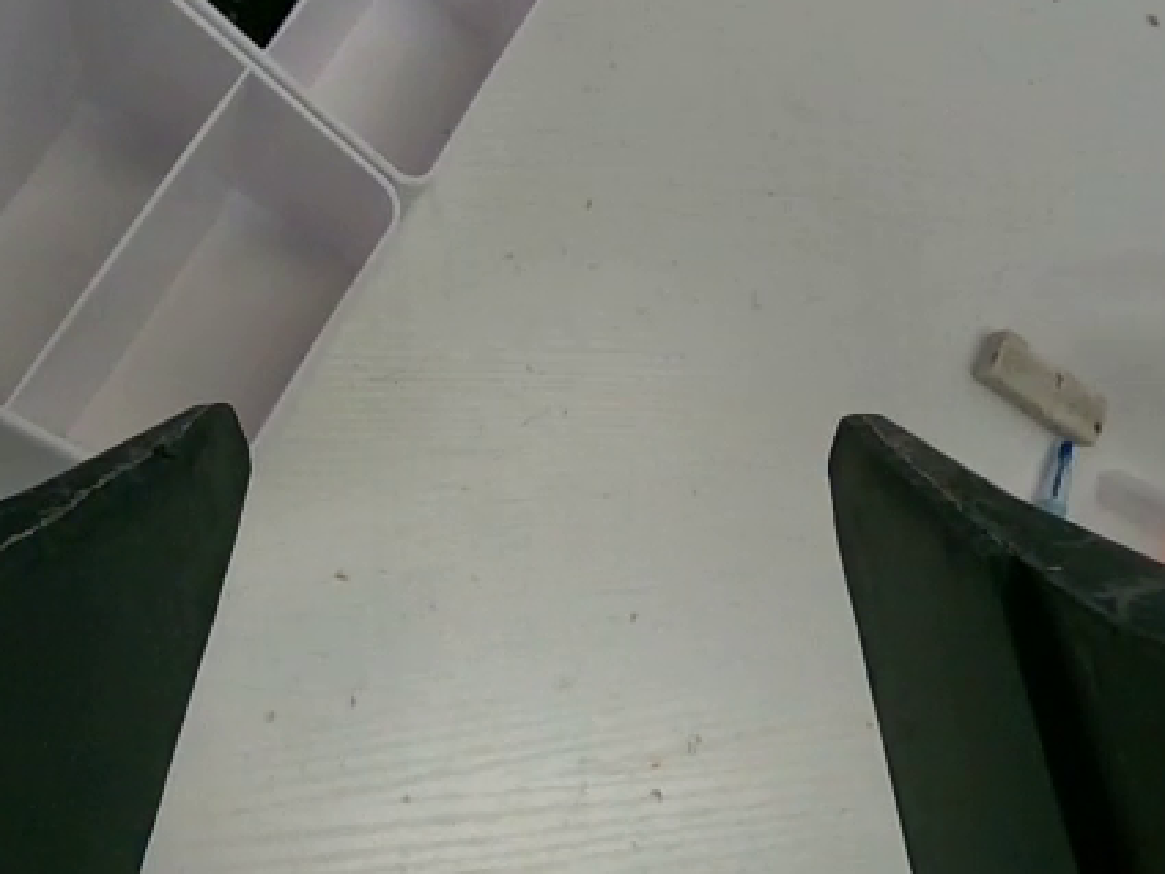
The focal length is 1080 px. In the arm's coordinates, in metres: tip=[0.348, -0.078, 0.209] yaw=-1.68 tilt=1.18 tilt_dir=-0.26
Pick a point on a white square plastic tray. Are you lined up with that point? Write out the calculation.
White square plastic tray: at (89, 215)
Going straight down, the gripper lands at: (332, 523)
Gap right in the image ≈ -0.077 m
Gap up in the image ≈ 0.085 m
Image right, in the arm's axes = (cos(yaw), sin(yaw)) = (cos(-1.68), sin(-1.68)) = (-0.109, -0.994)
Image up, in the arm's axes = (-sin(yaw), cos(yaw)) = (0.994, -0.109)
Move = gap right * image right + gap up * image up = -0.077 * (-0.109, -0.994) + 0.085 * (0.994, -0.109) = (0.093, 0.067) m
New position = tip + move = (0.348, -0.078) + (0.093, 0.067) = (0.441, -0.011) m
Distance to move = sqrt(0.093^2 + 0.067^2) = 0.115 m
Lined up (within 0.02 m)? 0.115 >= 0.02, so no
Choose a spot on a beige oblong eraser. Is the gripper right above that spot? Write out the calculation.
Beige oblong eraser: at (1040, 387)
Going straight down, the gripper lands at: (332, 523)
Gap right in the image ≈ 0.259 m
Gap up in the image ≈ 0.058 m
Image right, in the arm's axes = (cos(yaw), sin(yaw)) = (cos(-1.68), sin(-1.68)) = (-0.109, -0.994)
Image up, in the arm's axes = (-sin(yaw), cos(yaw)) = (0.994, -0.109)
Move = gap right * image right + gap up * image up = 0.259 * (-0.109, -0.994) + 0.058 * (0.994, -0.109) = (0.029, -0.264) m
New position = tip + move = (0.348, -0.078) + (0.029, -0.264) = (0.377, -0.342) m
Distance to move = sqrt(0.029^2 + (-0.264)^2) = 0.266 m
Lined up (within 0.02 m)? 0.266 >= 0.02, so no
